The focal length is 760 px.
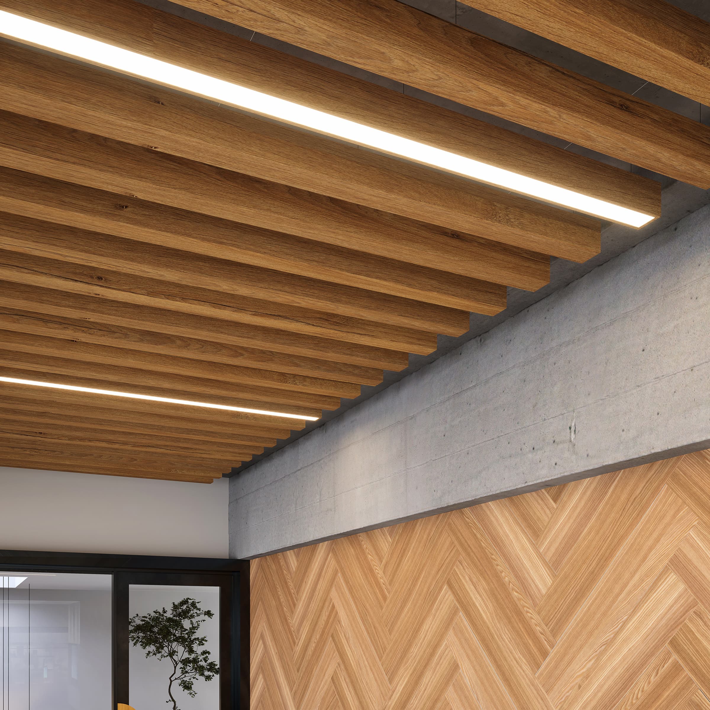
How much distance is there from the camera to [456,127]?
249 cm

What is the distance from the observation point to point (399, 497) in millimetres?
4910

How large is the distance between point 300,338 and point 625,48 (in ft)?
8.18

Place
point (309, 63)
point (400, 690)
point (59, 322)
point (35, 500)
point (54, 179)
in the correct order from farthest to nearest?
point (35, 500)
point (400, 690)
point (59, 322)
point (54, 179)
point (309, 63)

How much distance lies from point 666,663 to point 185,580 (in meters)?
5.38

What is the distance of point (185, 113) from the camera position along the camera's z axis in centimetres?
243

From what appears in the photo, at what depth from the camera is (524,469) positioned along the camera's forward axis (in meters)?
3.82

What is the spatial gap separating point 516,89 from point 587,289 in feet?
5.16

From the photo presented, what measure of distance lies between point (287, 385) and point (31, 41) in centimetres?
300

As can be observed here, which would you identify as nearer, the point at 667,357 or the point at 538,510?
the point at 667,357

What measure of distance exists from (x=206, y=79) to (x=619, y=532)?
8.43 ft

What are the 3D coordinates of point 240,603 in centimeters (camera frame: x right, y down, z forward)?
(-114, 246, 756)

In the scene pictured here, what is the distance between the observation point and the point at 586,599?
3.51 metres

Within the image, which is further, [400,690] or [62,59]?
[400,690]

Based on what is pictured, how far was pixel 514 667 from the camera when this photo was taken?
12.8 ft

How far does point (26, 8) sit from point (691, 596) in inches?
119

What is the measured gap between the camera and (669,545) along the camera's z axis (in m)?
3.14

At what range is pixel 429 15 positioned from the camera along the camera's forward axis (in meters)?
2.09

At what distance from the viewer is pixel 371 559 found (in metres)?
5.46

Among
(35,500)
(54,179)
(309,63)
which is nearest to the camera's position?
(309,63)

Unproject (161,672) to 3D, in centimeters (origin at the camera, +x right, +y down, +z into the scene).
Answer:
(-185, 304, 730)

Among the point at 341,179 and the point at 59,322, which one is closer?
the point at 341,179

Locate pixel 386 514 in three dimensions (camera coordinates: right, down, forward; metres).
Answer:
(0.21, 1.05, 5.05)
